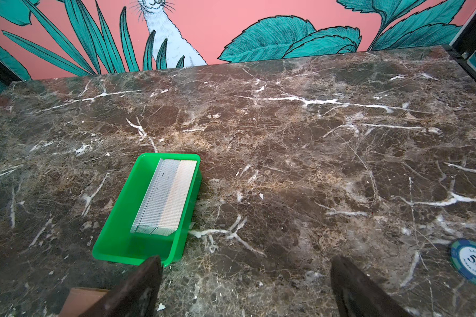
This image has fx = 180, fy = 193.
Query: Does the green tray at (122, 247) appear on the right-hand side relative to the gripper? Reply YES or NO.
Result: NO
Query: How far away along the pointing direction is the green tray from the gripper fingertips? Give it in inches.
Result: 3.6 inches
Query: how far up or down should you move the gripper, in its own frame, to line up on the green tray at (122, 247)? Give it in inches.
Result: down by 3.8 inches
